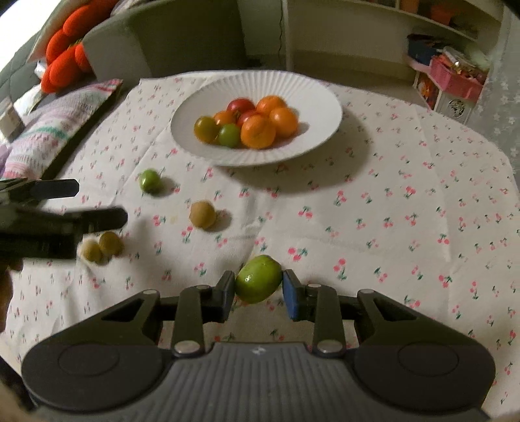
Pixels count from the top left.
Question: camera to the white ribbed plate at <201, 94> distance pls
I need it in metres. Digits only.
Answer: 0.310

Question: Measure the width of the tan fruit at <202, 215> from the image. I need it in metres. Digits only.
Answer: 0.027

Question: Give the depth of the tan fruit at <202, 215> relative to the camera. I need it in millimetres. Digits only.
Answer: 221

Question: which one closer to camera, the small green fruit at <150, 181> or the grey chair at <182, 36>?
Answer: small green fruit

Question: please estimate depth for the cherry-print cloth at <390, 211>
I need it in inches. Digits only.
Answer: 8.8

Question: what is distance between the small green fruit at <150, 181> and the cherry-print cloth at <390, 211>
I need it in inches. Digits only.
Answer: 10.4

